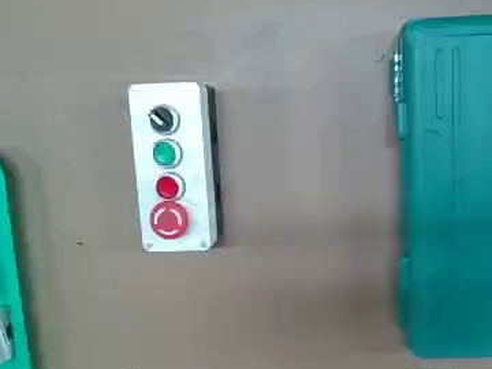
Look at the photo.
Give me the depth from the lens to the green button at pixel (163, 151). 51.9 cm
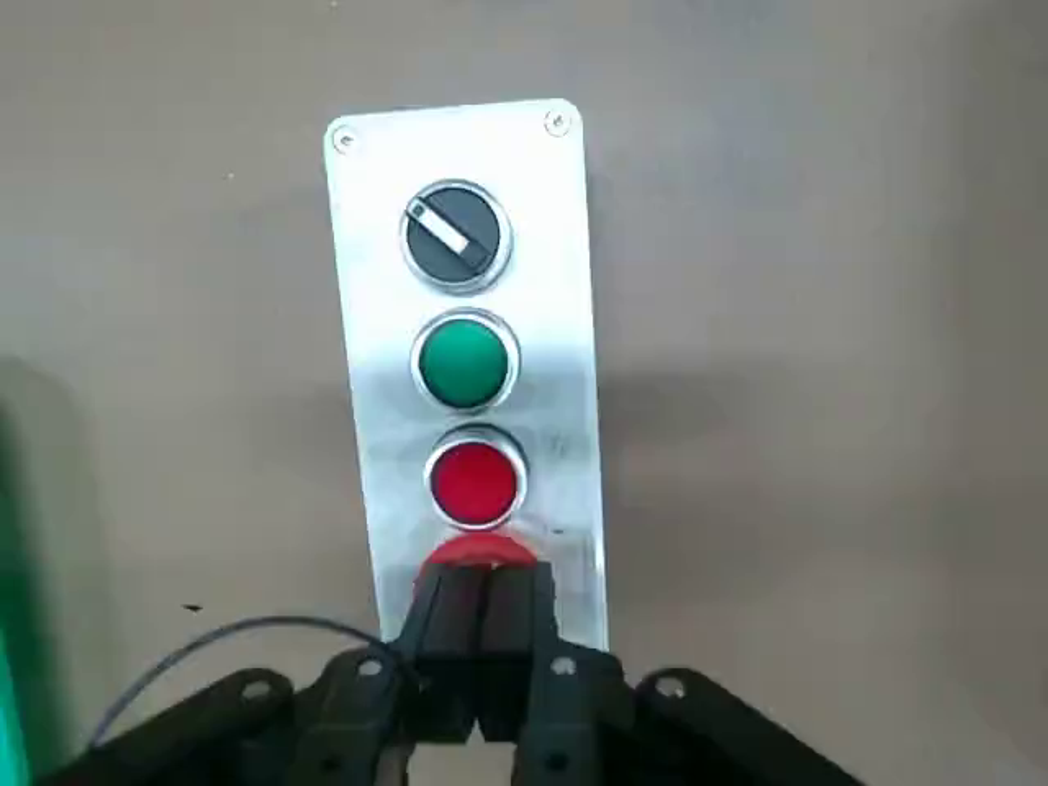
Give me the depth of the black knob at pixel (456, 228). 16.2 cm
